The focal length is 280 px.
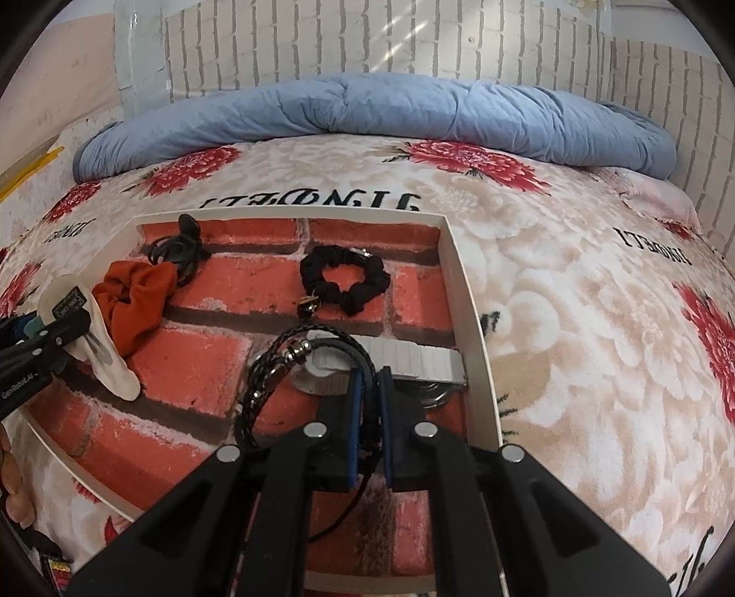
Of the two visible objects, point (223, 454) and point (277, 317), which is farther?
point (277, 317)

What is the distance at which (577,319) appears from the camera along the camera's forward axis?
176 mm

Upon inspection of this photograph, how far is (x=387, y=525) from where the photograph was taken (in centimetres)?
9.7

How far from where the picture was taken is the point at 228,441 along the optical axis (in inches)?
4.72

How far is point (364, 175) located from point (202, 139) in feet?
1.62

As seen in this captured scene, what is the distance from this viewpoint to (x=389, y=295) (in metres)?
0.20

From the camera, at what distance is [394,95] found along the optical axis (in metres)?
0.50

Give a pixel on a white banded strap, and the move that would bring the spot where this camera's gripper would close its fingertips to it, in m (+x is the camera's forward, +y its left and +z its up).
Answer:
(414,362), offset (0.006, -0.021, 0.007)

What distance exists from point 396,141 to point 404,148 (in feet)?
0.18

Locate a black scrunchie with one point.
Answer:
(344, 277)

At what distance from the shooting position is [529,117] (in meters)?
0.47

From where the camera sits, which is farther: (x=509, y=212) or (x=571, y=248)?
(x=509, y=212)

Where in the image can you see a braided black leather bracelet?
[276,372]

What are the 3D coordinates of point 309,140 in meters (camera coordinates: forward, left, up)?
(0.516, 0.123, 0.337)

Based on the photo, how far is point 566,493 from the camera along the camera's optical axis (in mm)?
43

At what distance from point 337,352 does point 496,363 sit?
10.1 cm

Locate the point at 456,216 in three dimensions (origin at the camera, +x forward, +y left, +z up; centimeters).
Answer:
(28.3, -9.4, 9.1)

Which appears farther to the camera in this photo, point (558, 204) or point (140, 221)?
point (558, 204)

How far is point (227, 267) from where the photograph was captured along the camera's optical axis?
215 mm

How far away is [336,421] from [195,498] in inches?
1.96
